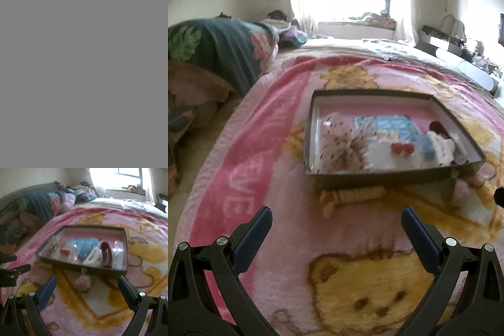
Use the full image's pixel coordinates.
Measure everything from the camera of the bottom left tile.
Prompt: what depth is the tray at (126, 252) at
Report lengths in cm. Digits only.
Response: 22.3

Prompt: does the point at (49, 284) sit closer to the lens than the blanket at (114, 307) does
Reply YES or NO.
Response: YES

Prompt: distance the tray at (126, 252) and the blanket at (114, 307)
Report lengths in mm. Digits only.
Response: 157

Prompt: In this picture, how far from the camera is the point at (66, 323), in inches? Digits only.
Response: 4.7

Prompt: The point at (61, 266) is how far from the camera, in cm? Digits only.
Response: 23.5

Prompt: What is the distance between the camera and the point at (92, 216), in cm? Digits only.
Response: 54.6

